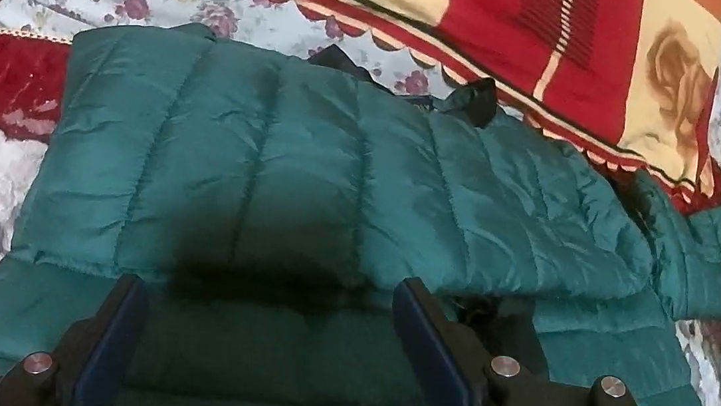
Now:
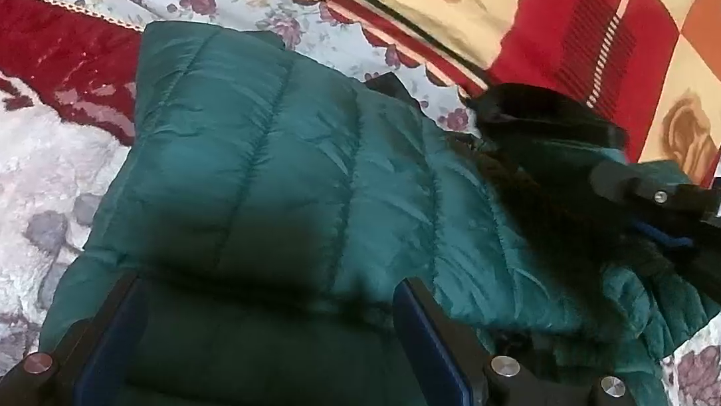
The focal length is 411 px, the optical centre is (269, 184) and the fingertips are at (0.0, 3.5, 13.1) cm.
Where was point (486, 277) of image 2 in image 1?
[424, 240]
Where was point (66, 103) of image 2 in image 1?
[12, 123]
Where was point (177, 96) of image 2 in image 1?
[85, 96]
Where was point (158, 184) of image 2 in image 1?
[66, 182]
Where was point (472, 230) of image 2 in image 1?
[408, 190]
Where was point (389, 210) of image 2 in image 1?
[305, 178]
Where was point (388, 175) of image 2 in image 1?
[305, 143]
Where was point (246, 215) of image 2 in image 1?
[149, 201]
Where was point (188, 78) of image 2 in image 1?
[97, 79]
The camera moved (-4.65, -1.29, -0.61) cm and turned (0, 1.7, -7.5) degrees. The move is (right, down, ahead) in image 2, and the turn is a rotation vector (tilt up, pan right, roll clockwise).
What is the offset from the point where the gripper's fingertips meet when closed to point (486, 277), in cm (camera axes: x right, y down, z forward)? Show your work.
In image 1: (424, 240)
Lens distortion: too large to triangulate
Depth ≈ 17.8 cm
Right of the camera ≈ 10.6 cm
Down from the camera ≈ 4.6 cm
From the fingertips = (right, down, depth) − fingertips = (10.6, 4.6, 17.8) − (0.0, 3.5, 13.1) = (10.6, 1.1, 4.7) cm
Between the fingers? no
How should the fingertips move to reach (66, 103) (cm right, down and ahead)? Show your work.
In image 1: (12, 123)
Lens distortion: too large to triangulate
Depth ≈ 25.1 cm
Right of the camera ≈ -13.8 cm
Down from the camera ≈ -5.5 cm
From the fingertips = (right, down, depth) − fingertips = (-13.8, -5.5, 25.1) − (0.0, 3.5, 13.1) = (-13.8, -9.0, 12.0) cm
Between the fingers? no
